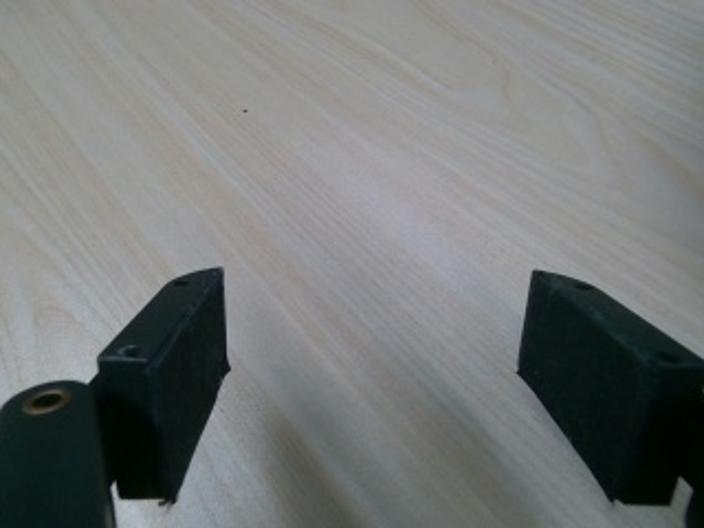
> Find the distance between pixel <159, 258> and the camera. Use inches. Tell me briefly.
From where the picture was taken, pixel <159, 258> is about 5.8 inches away.
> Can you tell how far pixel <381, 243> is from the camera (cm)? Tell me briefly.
Pixel <381, 243> has a depth from the camera of 14.8 centimetres.
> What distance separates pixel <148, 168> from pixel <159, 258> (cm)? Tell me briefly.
The vector from pixel <148, 168> to pixel <159, 258> has a length of 4.0 centimetres.
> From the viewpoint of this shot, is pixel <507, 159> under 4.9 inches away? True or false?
False
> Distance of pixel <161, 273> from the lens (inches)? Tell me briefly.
Seen from the camera, pixel <161, 273> lies at a depth of 5.6 inches.
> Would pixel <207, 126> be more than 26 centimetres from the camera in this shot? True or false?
False
